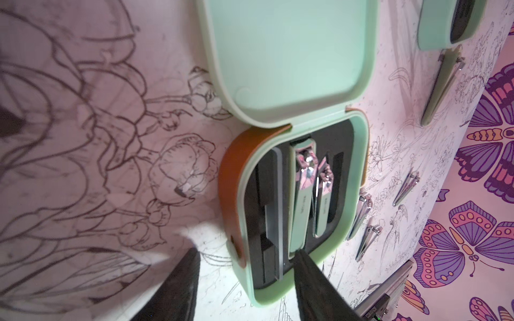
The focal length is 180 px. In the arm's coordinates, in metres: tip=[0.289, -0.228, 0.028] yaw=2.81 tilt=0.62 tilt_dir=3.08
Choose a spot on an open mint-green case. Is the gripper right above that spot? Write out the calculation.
Open mint-green case: pixel (289, 61)
Where the gripper would land: (248, 259)
Gap right in the image ≈ 0.021 m
Gap up in the image ≈ 0.091 m
Image right, in the arm's axes = (cos(yaw), sin(yaw)) = (cos(2.81), sin(2.81)) = (-0.946, 0.326)
Image up, in the arm's axes = (-sin(yaw), cos(yaw)) = (-0.326, -0.946)
Move = gap right × image right + gap up × image up = 0.021 × (-0.946, 0.326) + 0.091 × (-0.326, -0.946) = (-0.050, -0.079) m
New position = tip + move = (0.289, -0.228) + (-0.050, -0.079) = (0.239, -0.307) m
Distance to move = √((-0.050)² + (-0.079)²) = 0.093 m
Lined up (within 0.02 m)? 0.093 ≥ 0.02, so no
